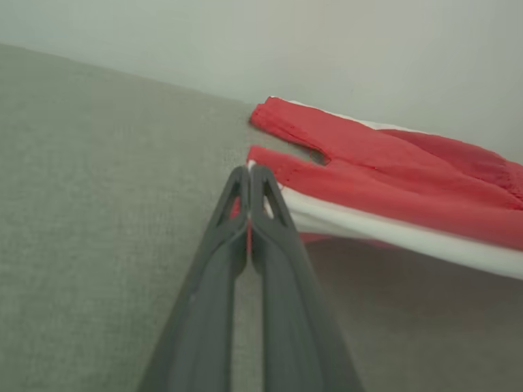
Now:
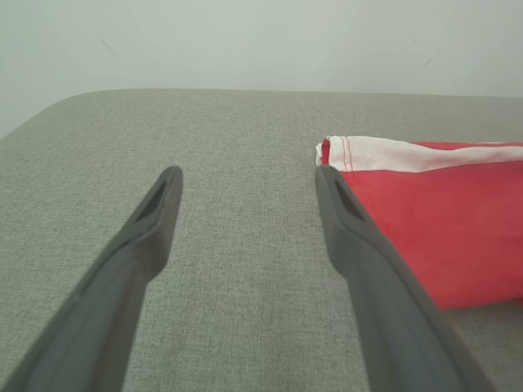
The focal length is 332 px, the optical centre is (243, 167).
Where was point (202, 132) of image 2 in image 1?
[60, 148]
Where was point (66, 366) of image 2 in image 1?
on the gripper
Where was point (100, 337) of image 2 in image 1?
on the gripper
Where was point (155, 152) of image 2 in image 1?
out of view
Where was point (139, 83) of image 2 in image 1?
[1, 38]
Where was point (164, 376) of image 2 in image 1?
out of view
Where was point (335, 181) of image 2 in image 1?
on the gripper
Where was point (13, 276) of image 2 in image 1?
out of view
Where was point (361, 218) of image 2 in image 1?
on the gripper
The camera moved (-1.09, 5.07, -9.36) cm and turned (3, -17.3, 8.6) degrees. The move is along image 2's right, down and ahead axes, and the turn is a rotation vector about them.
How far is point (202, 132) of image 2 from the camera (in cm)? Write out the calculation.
Same point in image 1: (60, 148)
Lens distortion: small
Corrected for the turn = (60, 148) rotated by (-3, 17.3, -8.6) degrees = (175, 184)
Parallax in y = 184 - 132 = 52 px
Pixels from centre = 184 - 167 = 17 px
Depth = (focal length * move down - pixels from centre * move ahead) / parallax = (332 * 5.07 - 17 * (-9.36)) / 52 = (1683.24 - (-159.12)) / 52 = 1842.36 / 52 = 35.4 cm
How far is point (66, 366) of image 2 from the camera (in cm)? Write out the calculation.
Same point in image 1: it moves with the camera, so can't triangulate
Depth: about 5.5 cm
